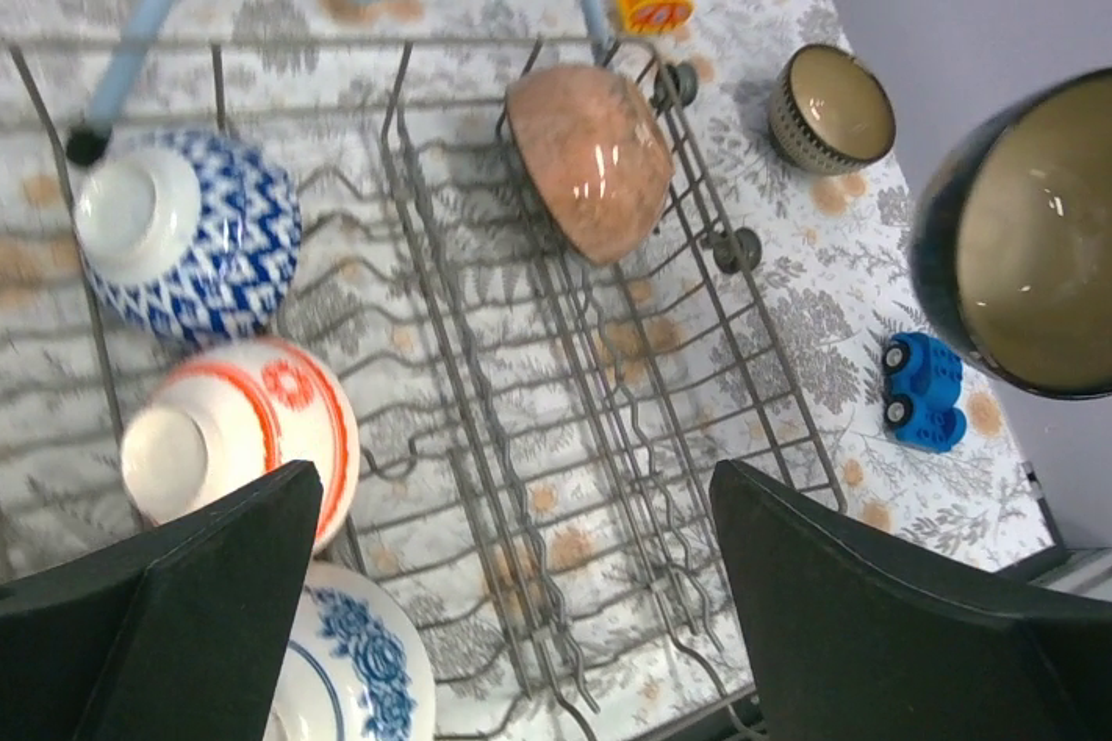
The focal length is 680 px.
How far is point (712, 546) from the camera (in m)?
0.46
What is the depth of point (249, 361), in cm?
29.8
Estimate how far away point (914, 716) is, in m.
0.07
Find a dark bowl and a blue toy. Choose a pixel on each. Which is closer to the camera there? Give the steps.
Dark bowl: at (1048, 254), depth ~ 28.0 cm
Blue toy: at (918, 363), depth ~ 53.8 cm
Comparison: 28.0 < 53.8
Closer to the camera: dark bowl
